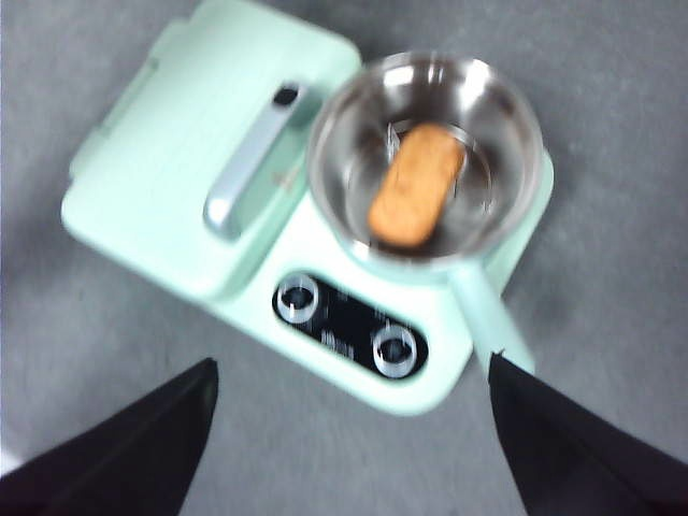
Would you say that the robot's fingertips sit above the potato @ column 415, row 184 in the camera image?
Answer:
no
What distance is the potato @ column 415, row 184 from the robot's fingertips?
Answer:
21.5 cm
